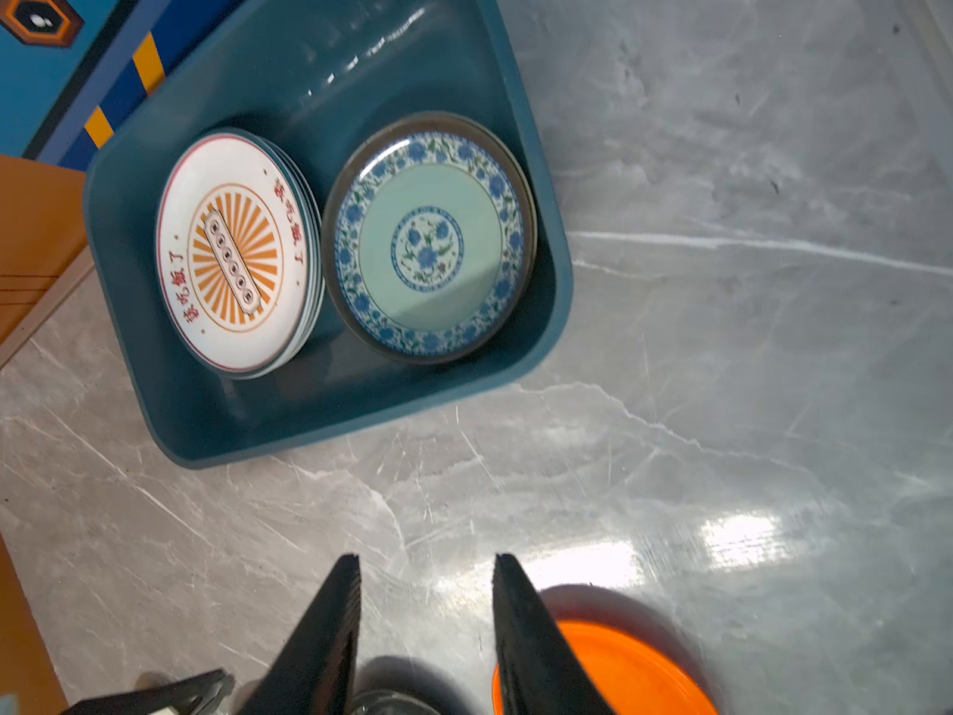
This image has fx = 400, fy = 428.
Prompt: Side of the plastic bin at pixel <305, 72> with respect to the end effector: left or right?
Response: left

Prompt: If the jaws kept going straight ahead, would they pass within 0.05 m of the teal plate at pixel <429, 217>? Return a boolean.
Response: True

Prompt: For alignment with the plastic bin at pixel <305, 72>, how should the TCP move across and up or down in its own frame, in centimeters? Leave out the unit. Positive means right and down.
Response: [-8.2, -12.2]

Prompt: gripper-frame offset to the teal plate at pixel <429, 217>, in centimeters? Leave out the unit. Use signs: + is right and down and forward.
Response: [0.6, -3.7, 22.2]

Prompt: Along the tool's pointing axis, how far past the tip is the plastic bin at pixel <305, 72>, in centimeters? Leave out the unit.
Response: 27.9

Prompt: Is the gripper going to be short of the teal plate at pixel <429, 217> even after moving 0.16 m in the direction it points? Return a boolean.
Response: True

